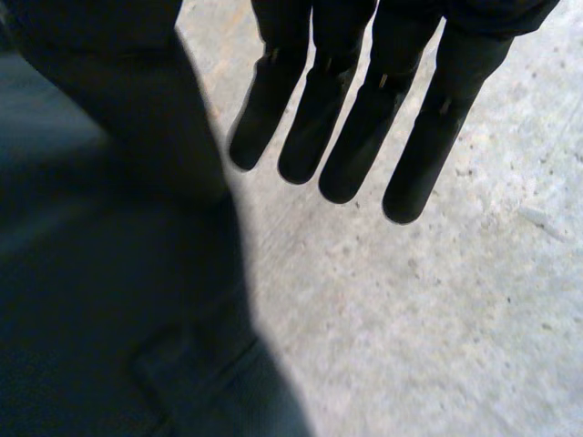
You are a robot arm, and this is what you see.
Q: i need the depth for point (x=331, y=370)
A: Somewhere near 22.1 in.
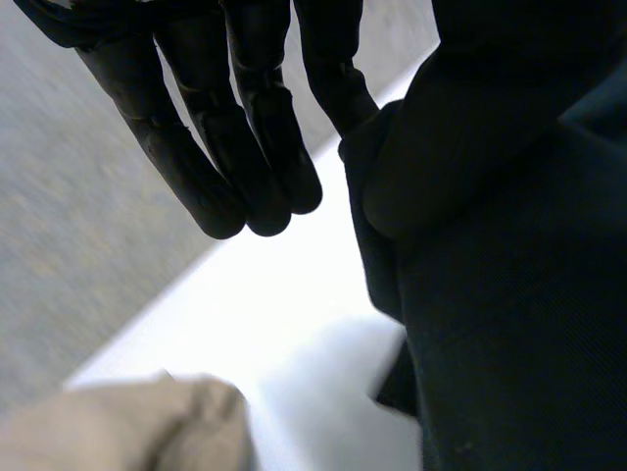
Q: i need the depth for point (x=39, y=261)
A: Somewhere near 20.9 in.
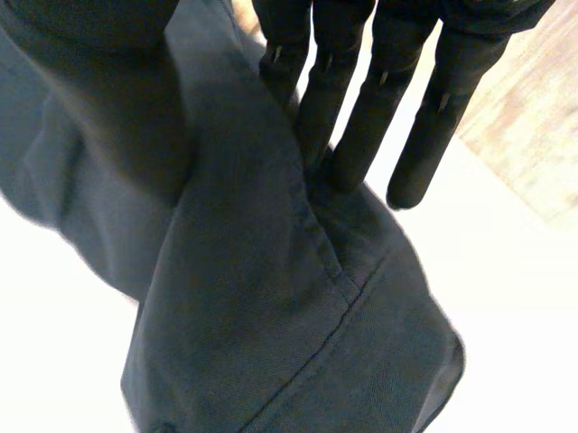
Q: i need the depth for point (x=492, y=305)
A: Somewhere near 18.0 in.
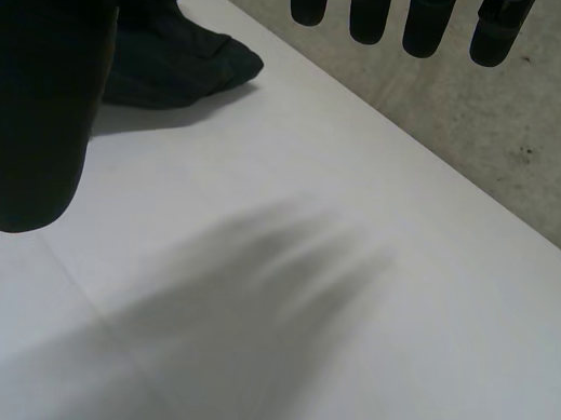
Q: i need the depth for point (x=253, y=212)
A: Somewhere near 15.2 in.
